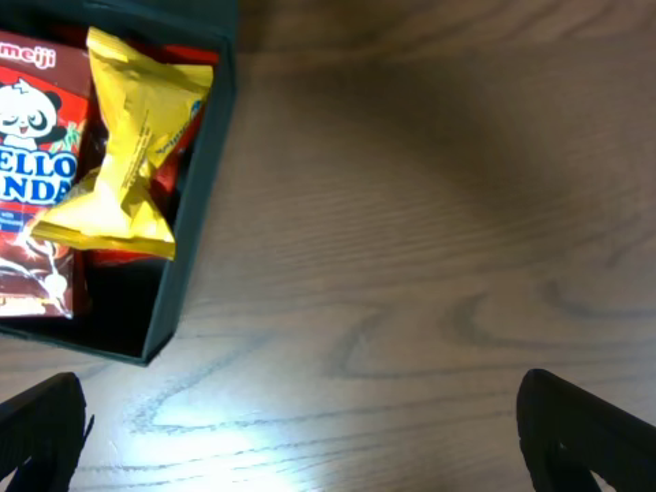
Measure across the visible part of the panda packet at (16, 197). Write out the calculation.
Actual span ≈ 13.9 cm
Opposite edges: (6, 315), (30, 39)
Span in pixels = √((30 − 6)² + (315 − 39)²) = 277 px
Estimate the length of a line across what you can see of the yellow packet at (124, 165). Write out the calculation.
Actual span ≈ 10.4 cm
Opposite edges: (101, 248), (155, 61)
Span in pixels = √((155 − 101)² + (248 − 61)²) = 195 px
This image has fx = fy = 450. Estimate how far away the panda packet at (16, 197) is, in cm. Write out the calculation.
Depth = focal length × actual span / span in pixels = 450 × 13.9 / 277 = 22.6 cm
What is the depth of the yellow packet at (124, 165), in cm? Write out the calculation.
Depth = focal length × actual span / span in pixels = 450 × 10.4 / 195 = 24.0 cm
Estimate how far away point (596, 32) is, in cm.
34.0
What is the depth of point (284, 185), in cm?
31.8
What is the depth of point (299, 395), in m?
0.317
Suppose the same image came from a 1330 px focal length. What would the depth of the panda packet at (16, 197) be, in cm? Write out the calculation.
Depth = focal length × actual span / span in pixels = 1330 × 13.9 / 277 = 66.7 cm
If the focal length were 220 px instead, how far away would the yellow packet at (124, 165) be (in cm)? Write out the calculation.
Depth = focal length × actual span / span in pixels = 220 × 10.4 / 195 = 11.7 cm
